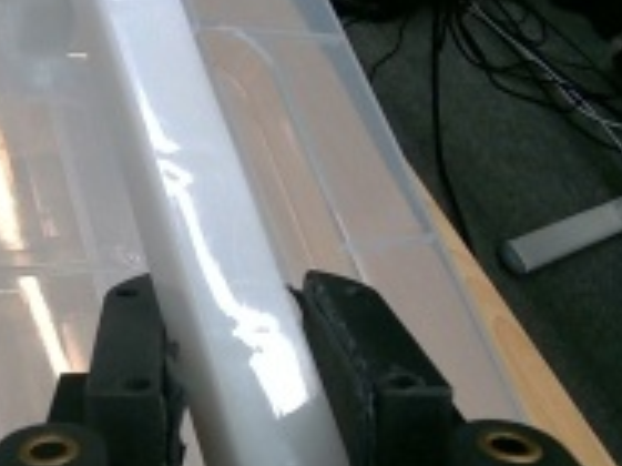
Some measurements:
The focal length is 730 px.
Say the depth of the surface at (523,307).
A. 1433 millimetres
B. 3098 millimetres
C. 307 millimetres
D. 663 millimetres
A
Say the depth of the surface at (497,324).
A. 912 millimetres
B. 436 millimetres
B
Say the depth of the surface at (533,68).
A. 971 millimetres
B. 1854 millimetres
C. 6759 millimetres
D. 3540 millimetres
B
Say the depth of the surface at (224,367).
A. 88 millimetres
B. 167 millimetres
A
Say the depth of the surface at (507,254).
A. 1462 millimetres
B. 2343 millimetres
A
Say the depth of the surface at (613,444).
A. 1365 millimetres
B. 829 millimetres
A
